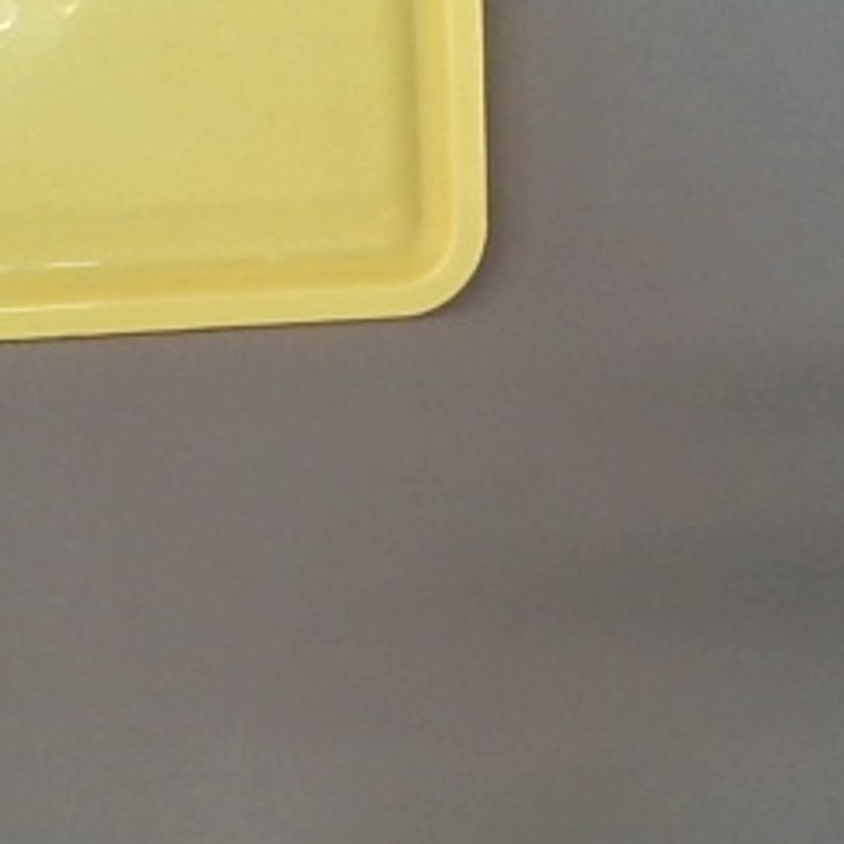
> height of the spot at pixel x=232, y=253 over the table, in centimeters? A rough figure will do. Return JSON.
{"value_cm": 0}
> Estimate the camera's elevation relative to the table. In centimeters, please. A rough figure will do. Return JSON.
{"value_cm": 59}
